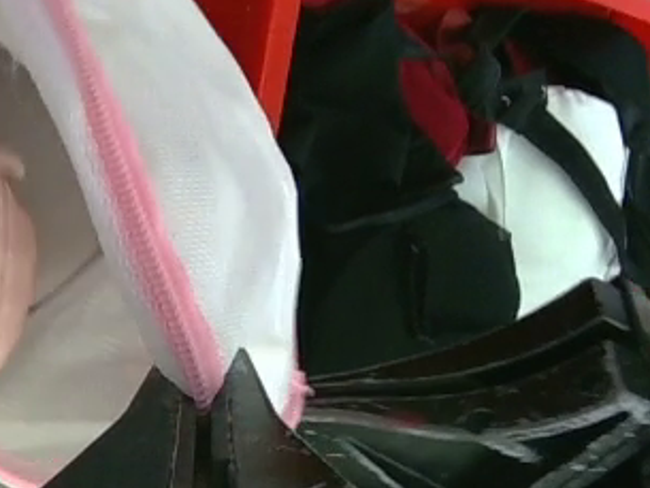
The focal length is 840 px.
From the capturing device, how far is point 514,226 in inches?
16.60

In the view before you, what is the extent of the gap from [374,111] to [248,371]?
0.795ft

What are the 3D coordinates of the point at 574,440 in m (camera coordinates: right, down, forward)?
(0.067, 0.053, 0.236)

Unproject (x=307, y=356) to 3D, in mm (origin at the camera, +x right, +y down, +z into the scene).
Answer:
(-8, 46, 338)

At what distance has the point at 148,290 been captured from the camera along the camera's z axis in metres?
0.125

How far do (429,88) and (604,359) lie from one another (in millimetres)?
166

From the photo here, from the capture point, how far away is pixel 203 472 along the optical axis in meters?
0.094

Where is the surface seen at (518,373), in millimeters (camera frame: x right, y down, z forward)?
(57, 39, 258)

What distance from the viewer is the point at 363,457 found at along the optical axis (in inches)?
10.43

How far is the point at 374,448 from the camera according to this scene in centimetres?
26.4

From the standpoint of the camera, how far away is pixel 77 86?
13.0 centimetres

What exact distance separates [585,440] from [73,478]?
0.180 meters

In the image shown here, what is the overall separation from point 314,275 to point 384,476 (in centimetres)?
9.8

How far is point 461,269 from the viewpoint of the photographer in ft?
1.258

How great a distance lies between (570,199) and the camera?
0.442m

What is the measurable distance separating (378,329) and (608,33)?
256 mm

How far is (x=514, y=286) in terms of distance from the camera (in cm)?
41.3

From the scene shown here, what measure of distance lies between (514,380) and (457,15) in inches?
10.13
